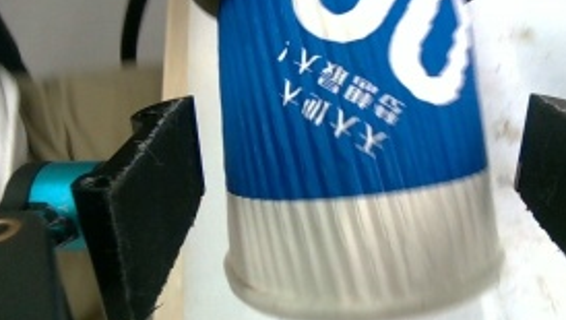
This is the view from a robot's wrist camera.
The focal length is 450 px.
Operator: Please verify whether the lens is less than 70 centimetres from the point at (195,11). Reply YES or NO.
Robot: YES
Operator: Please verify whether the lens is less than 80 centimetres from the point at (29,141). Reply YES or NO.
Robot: YES
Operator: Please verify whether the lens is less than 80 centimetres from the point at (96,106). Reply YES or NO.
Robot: YES
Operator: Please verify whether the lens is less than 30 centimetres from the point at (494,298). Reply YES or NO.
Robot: YES
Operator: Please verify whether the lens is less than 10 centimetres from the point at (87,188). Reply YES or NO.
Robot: YES
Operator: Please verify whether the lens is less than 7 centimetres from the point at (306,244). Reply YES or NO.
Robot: NO
